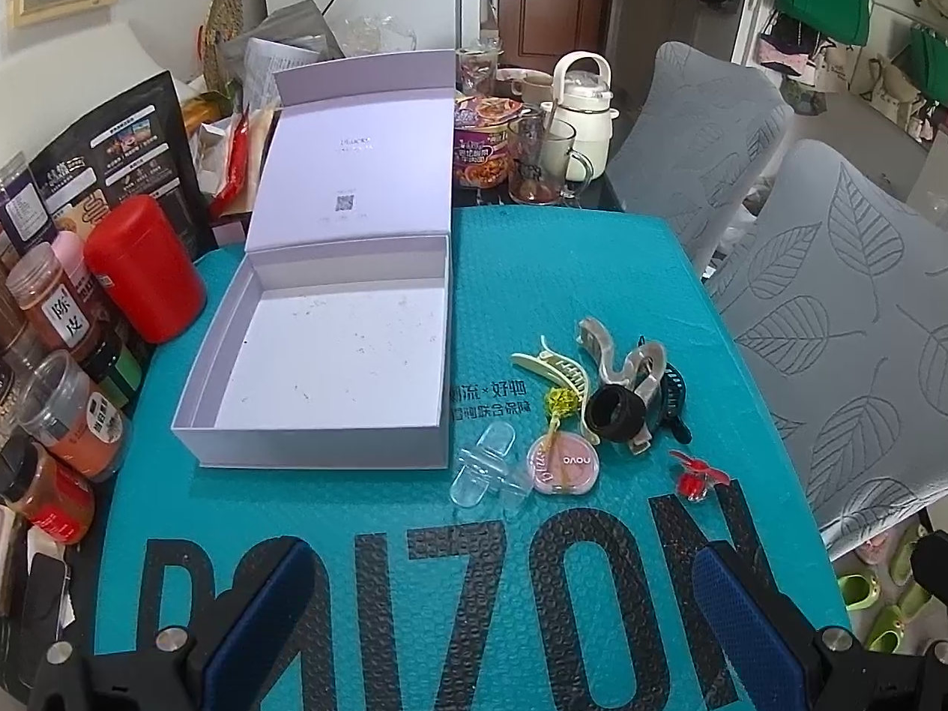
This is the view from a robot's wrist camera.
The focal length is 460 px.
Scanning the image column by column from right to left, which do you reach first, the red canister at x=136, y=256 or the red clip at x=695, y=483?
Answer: The red clip.
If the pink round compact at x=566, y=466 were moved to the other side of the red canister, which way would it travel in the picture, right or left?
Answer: Left.
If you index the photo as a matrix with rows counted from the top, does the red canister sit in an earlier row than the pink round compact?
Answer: Yes.
